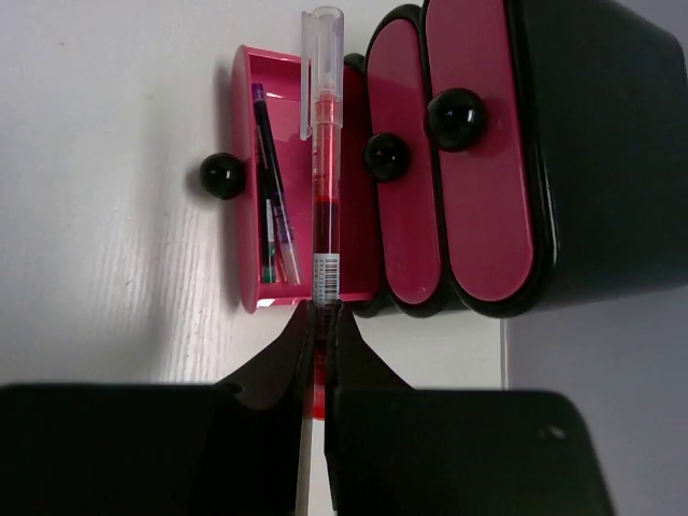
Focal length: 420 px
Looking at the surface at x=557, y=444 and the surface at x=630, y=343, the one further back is the surface at x=630, y=343.
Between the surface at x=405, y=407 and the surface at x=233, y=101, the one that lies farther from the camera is the surface at x=233, y=101.
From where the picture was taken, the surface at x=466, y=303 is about 0.221 m away.
